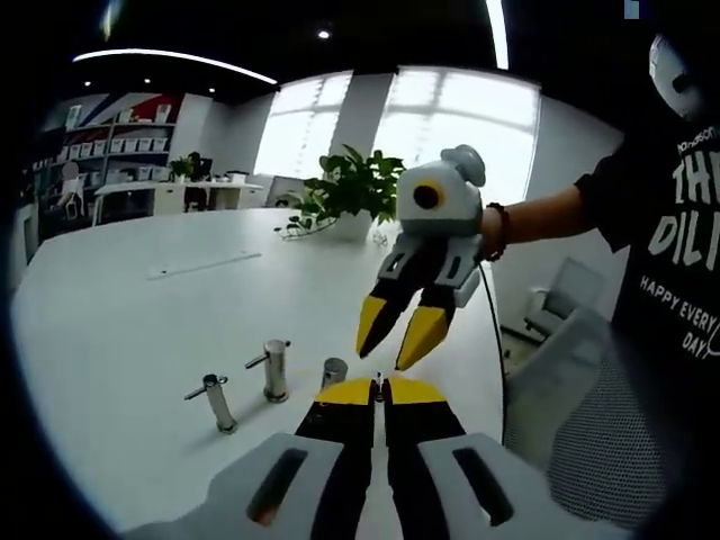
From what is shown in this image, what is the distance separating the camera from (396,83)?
2378 mm

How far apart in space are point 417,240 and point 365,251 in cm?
60.0

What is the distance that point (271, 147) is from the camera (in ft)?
11.744

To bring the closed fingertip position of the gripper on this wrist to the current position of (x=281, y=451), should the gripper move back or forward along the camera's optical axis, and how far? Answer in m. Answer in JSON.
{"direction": "back", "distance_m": 0.066}

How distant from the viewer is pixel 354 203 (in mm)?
804

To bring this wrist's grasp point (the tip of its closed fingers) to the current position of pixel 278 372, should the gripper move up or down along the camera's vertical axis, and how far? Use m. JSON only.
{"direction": "down", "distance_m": 0.029}

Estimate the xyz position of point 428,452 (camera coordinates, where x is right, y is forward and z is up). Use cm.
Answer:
(1.5, 5.2, -5.0)

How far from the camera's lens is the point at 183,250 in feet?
1.467

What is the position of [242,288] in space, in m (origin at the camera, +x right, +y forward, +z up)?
(-0.234, 0.377, -0.026)

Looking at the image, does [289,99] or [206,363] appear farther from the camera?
[289,99]

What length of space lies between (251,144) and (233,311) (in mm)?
4916

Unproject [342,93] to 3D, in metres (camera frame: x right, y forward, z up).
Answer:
(-0.469, 2.797, 2.691)

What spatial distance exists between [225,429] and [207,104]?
6323 mm

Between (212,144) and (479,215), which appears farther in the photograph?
(212,144)

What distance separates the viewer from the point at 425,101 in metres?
2.287

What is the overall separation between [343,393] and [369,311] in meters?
0.098

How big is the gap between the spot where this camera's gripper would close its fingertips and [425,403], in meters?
0.038

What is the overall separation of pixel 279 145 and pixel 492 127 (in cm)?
334.2

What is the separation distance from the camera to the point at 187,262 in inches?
15.69

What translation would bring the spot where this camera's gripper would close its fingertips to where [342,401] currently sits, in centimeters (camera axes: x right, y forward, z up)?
(-1.6, -3.0, 0.7)

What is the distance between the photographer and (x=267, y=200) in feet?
6.440

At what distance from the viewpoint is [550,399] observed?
0.210 m

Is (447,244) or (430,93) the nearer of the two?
(447,244)

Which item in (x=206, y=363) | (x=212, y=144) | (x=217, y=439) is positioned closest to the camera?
(x=217, y=439)

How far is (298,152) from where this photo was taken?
3312mm

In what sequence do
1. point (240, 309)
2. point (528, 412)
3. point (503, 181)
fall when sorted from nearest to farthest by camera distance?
1. point (528, 412)
2. point (240, 309)
3. point (503, 181)

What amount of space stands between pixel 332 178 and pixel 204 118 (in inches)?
217.58
